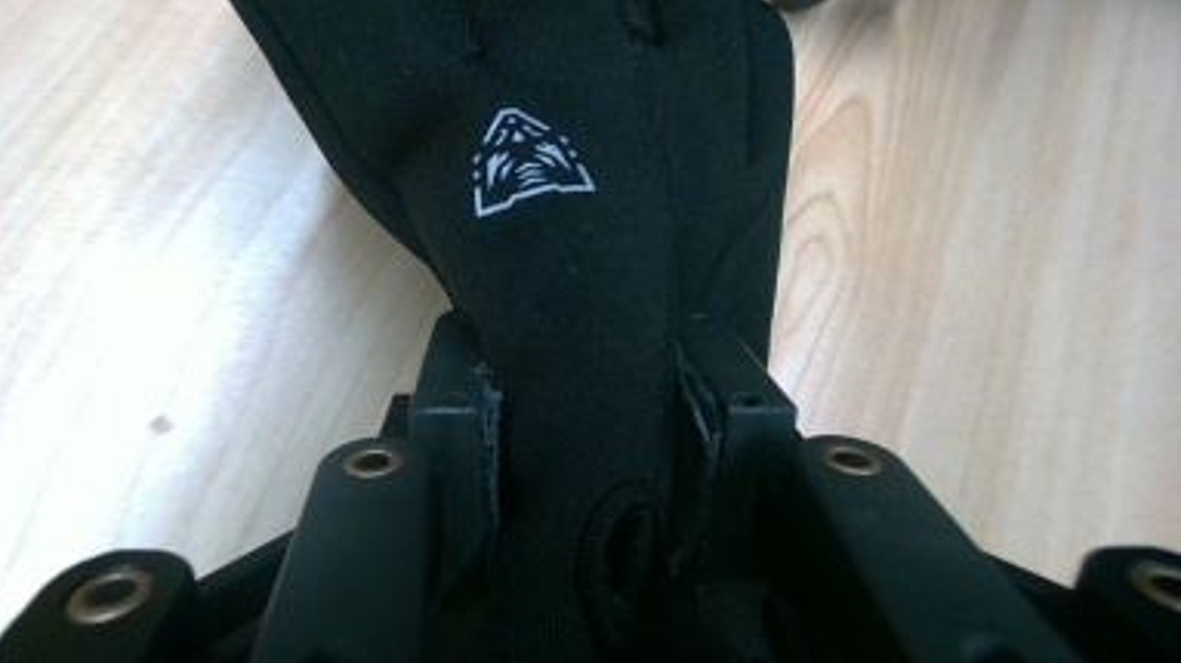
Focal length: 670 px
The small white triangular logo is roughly 1.5 centimetres across.
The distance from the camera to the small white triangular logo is 9.5 centimetres.
